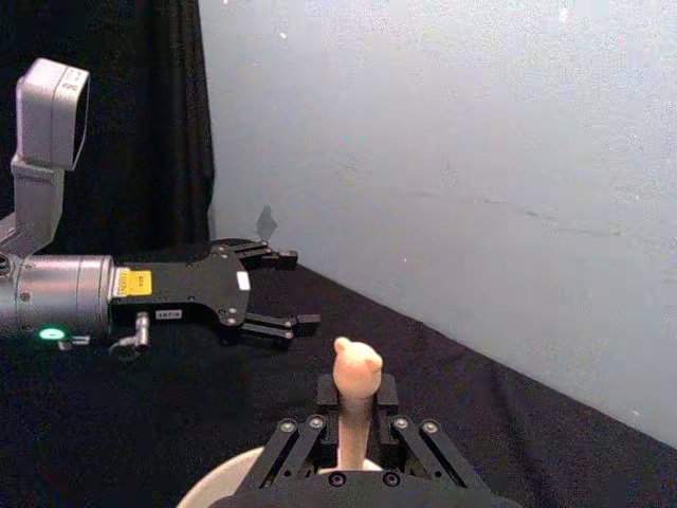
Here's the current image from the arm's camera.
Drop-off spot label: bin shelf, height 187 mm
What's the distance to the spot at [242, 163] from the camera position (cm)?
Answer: 82.8
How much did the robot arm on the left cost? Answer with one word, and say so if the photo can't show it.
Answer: Unknown
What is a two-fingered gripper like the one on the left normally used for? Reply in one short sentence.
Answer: It is used for grasping and holding objects.
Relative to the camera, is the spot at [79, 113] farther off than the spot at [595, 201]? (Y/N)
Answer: N
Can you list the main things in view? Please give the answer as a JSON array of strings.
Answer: ["robot arm with black gripper", "black gripper in the foreground", "beige object with a rounded, knobbed top", "white round rim", "black cloth", "pale wall"]
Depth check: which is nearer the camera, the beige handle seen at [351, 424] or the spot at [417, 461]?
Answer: spot at [417, 461]
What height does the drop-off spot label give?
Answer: 187 mm
